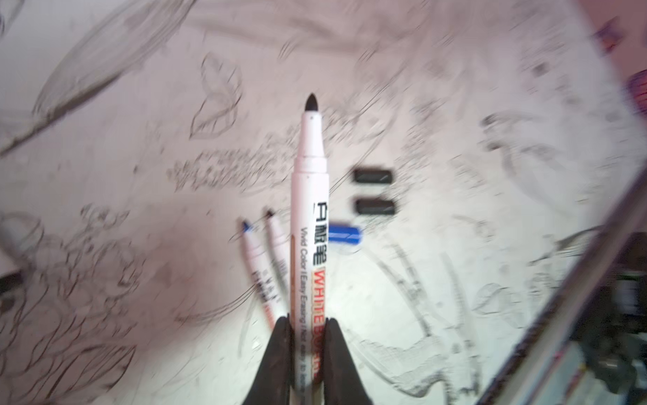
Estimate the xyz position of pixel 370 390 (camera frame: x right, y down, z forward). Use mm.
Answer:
(35, 133, 186)

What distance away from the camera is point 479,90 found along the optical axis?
28.4cm

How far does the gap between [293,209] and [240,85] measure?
0.15 metres

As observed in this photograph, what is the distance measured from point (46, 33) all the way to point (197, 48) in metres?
0.09

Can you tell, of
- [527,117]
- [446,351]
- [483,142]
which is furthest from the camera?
[527,117]

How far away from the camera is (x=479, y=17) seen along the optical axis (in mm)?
306

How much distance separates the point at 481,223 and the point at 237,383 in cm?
25.5

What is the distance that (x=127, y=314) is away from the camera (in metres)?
0.14

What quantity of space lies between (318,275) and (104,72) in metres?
0.19

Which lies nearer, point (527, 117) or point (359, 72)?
point (359, 72)

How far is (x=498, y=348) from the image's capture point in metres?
0.24

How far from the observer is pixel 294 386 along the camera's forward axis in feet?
0.22

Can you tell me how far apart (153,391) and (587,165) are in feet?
1.68

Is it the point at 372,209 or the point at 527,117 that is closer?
the point at 372,209

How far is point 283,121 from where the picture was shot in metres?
0.19

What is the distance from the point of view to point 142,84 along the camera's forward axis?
157mm

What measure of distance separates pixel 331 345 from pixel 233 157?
140mm

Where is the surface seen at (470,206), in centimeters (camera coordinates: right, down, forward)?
(14.7, 0.3, 25.2)

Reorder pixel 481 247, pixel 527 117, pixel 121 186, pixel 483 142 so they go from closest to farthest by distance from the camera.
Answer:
pixel 121 186 < pixel 481 247 < pixel 483 142 < pixel 527 117

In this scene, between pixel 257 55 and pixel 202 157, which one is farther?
pixel 257 55

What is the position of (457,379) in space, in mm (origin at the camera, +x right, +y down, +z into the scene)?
(114, 142, 216)

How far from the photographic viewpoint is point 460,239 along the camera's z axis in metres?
0.24

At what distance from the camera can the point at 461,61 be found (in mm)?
281
